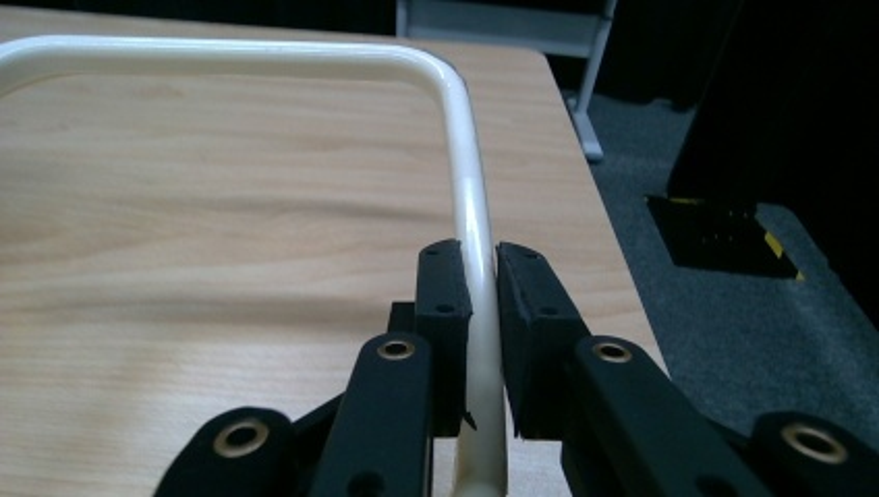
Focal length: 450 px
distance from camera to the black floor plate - 129.1 cm
